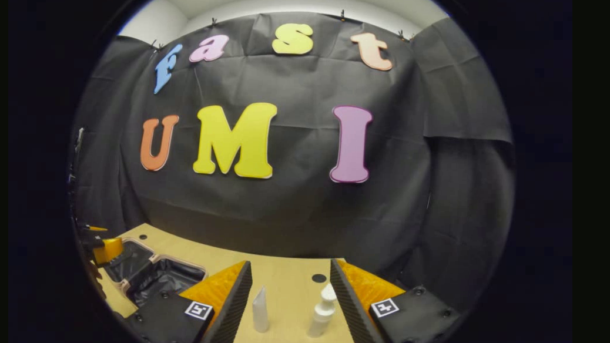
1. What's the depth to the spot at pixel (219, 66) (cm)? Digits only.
72.3
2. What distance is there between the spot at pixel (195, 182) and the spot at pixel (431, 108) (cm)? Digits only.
120.8
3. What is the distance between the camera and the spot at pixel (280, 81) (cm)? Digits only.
72.3
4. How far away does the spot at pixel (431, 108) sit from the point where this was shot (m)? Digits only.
0.800
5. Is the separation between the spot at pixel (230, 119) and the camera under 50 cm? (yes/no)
no
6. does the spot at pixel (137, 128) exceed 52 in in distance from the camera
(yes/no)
no
